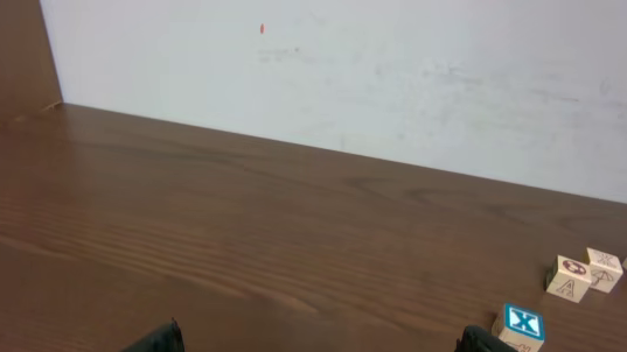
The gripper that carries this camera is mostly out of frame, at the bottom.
Quick one: is the ball block at (569,277) leftward of the tool tip? (yes/no) Answer: no
How far ahead along the tool axis is the white cube at (605,268) from the TCP in mm? Answer: ~243 mm
The white cube at (605,268), left or right of the fingertips, and how much in mm? Answer: 285 mm right
Suppose you drive the end effector forward by 560 mm. Would you still come up short of the ball block at (569,277)? (yes/no) Answer: no
